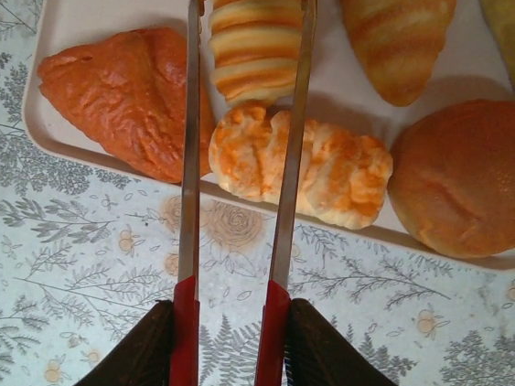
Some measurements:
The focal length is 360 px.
Prompt: Suppose a coordinate system puts the knobbly roll at (332, 163) at a higher x than the triangular orange pastry. Toward which image side, left or right, does x increase?
Response: Right

Prompt: Which way should the gripper drift, right or left, to bump into the round roll at (455, 176)?
Response: Right

Prompt: After a horizontal mirror of the image, is the round roll at (455, 176) found to the right or left of the knobbly roll at (332, 163)?
Response: Left

Prompt: If you push the triangular orange pastry toward the centre of the photo, on which side of it are you, right or left?
Response: Left

